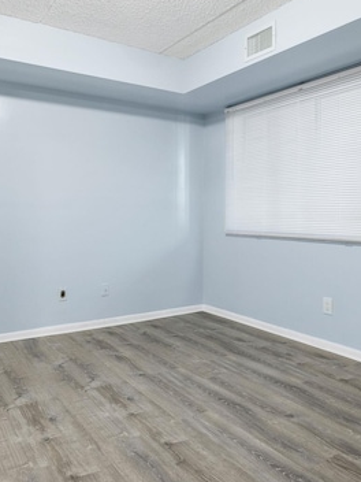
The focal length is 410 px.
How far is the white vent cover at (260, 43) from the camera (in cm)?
320.3
